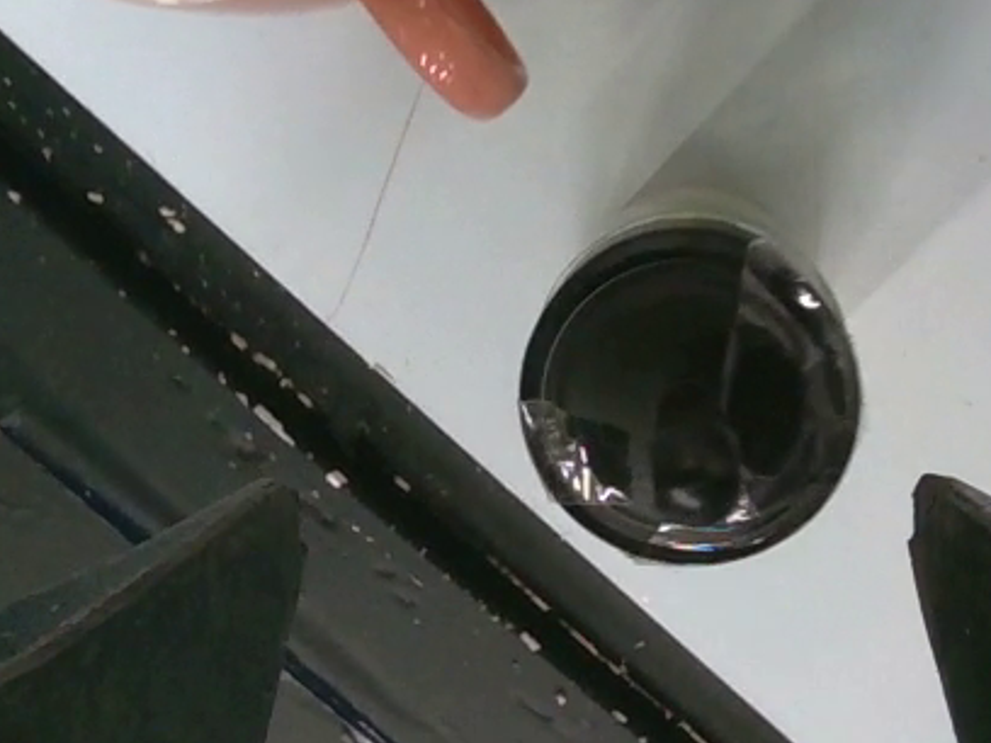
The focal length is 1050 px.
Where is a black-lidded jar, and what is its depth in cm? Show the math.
Pixel: (691, 389)
Edge pixels: (571, 273), (813, 515)
Apparent size = sqrt((813 - 571)**2 + (515 - 273)**2) = 342 px
True size ~ 6.1 cm
Distance = focal length * true size / apparent size = 1050 * 6.1 / 342 = 18.7 cm
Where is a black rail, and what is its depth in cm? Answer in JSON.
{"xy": [178, 353], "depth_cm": 30.7}
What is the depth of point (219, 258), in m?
0.317
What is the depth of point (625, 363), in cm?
18.1
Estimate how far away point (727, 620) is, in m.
0.314
